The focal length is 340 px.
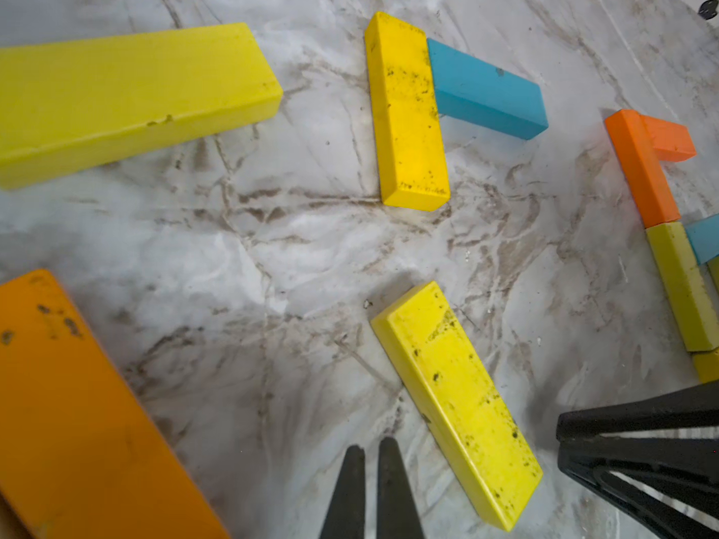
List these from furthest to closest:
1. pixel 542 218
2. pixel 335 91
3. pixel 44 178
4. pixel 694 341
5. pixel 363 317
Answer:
pixel 694 341, pixel 542 218, pixel 335 91, pixel 363 317, pixel 44 178

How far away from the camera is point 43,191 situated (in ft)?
0.331

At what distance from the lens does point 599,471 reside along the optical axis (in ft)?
0.458

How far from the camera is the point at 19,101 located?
0.092 meters

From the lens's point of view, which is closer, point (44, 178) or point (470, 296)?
point (44, 178)

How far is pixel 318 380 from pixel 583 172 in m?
0.237

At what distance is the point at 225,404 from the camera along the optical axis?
10.9cm

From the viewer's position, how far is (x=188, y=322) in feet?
0.359

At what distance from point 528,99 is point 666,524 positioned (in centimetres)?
20.4

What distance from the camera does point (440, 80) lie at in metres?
0.173

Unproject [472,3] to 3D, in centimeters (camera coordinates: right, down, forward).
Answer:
(7.7, -16.9, 23.2)

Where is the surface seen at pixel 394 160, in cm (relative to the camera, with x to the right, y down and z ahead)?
(1.5, -4.3, 14.7)

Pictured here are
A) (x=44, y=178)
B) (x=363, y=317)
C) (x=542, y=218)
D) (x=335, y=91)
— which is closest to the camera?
(x=44, y=178)

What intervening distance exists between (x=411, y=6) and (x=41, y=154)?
197 millimetres

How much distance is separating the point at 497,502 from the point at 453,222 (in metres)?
0.113

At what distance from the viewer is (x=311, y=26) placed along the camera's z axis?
162 millimetres

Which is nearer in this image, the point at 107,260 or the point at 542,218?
the point at 107,260

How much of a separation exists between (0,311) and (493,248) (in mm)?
187

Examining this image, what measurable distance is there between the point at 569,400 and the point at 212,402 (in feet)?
0.576

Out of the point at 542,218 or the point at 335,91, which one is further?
the point at 542,218

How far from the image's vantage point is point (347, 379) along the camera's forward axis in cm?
12.9

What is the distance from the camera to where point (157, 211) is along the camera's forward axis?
11.3 cm

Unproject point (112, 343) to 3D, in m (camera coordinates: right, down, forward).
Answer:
(-0.072, 0.020, 0.100)
